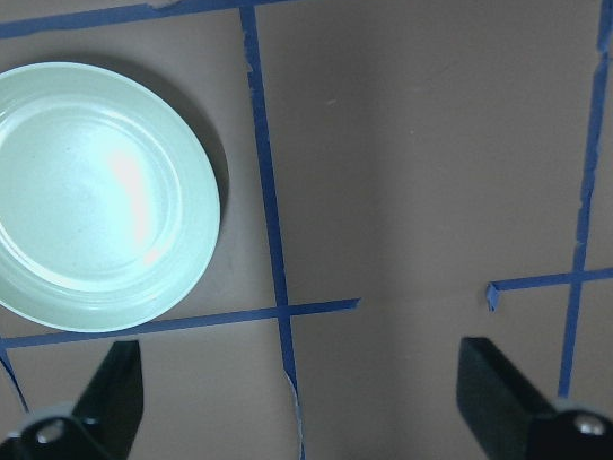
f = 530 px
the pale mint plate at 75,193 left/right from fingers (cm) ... left by 15
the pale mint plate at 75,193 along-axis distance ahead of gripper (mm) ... 227
